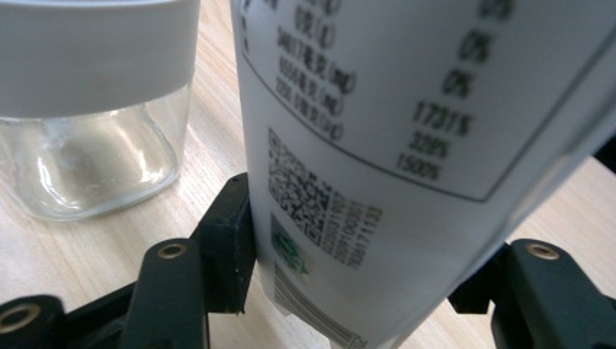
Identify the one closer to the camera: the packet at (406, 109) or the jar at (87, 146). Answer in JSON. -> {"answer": "packet"}
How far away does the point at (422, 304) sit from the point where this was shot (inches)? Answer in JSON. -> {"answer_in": 2.6}
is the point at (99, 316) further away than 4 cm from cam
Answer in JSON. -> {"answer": true}
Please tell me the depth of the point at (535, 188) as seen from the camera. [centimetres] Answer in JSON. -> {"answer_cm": 4.1}
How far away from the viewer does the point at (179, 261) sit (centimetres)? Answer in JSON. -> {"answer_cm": 6.4}
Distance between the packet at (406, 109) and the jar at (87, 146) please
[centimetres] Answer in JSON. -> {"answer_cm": 17.7}
